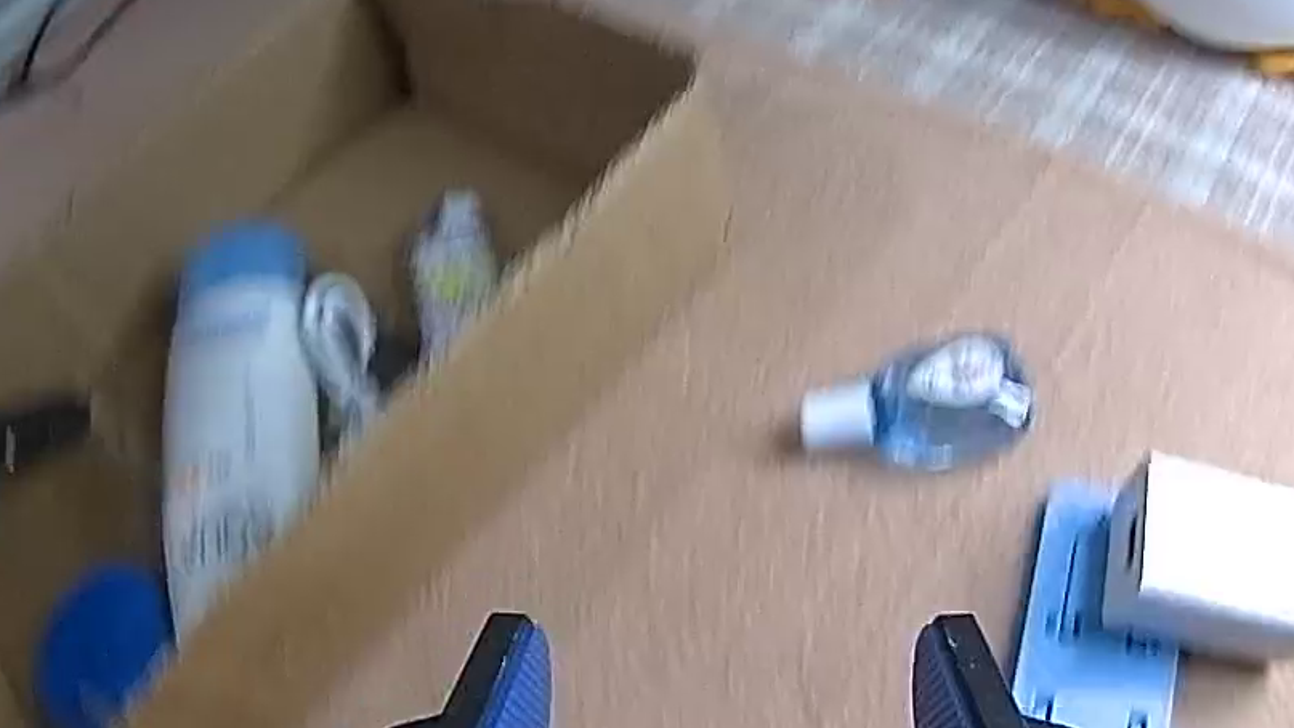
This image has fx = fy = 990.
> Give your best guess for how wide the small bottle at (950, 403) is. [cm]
The small bottle at (950, 403): about 3.0 cm.
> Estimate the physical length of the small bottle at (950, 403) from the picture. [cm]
It's 5.7 cm long.
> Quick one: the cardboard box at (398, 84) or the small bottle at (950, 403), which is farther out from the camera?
The cardboard box, by depth.
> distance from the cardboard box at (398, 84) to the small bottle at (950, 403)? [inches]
They're about 9.5 in apart.
